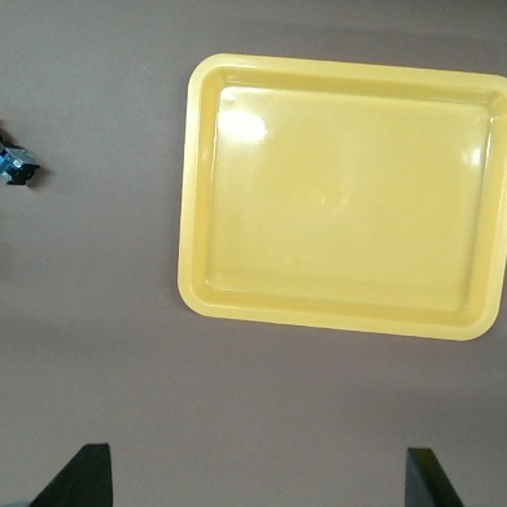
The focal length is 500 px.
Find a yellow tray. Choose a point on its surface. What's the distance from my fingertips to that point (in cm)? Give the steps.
Where the fingertips would meet: pixel (263, 458), depth ≈ 16.4 cm
Yellow tray: pixel (349, 188), depth ≈ 53.1 cm
Ahead = object depth - fingertip depth = 53.1 - 16.4 = 36.7 cm
Right of the fingertips ≈ 6.7 cm
Down from the fingertips ≈ -15.2 cm
Distance = sqrt(ahead^2 + right^2 + down^2) = sqrt(36.7^2 + 6.7^2 + (-15.2)^2) = 40.3 cm
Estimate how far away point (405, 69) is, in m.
0.493
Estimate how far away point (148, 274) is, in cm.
55.7
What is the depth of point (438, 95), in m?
0.506
